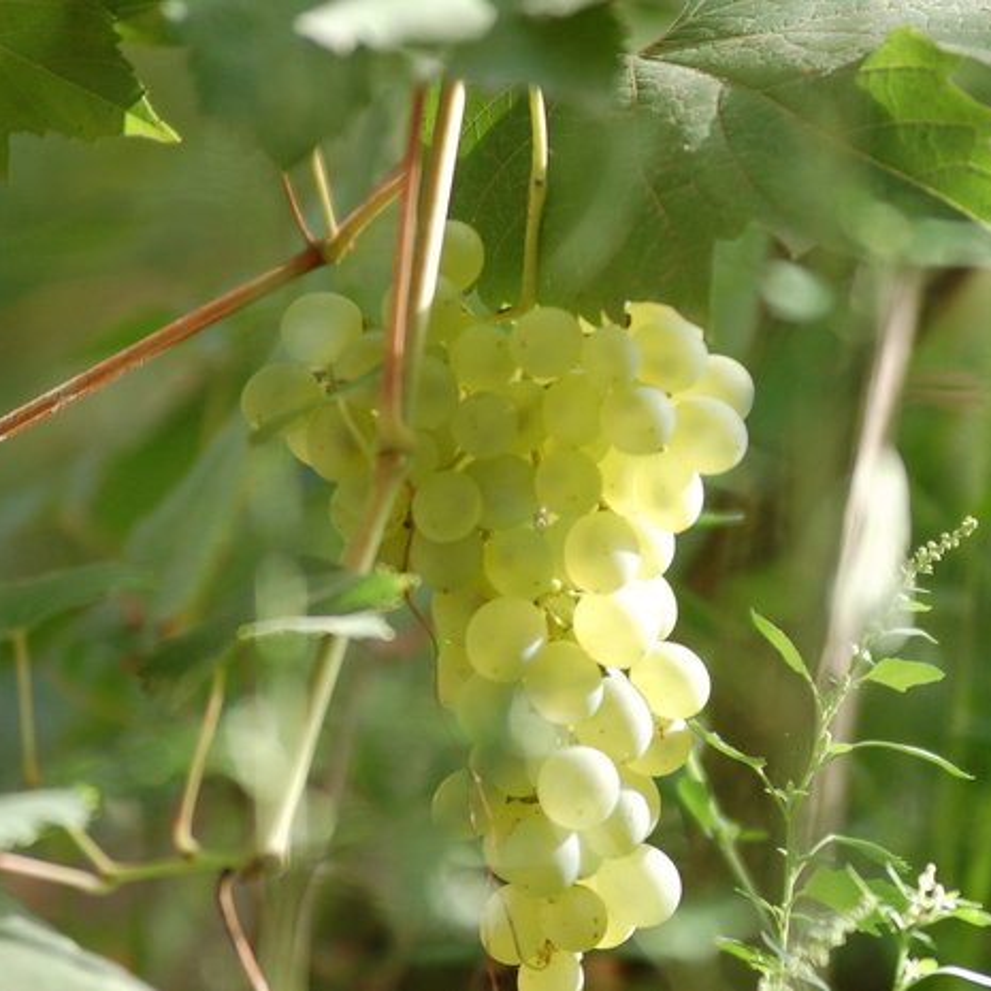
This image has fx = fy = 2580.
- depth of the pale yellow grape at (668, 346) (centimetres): 42.4
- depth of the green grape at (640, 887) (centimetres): 41.9
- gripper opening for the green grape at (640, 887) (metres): 0.015
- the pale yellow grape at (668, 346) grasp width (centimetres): 1.6
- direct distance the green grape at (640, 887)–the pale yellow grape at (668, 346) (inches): 3.5
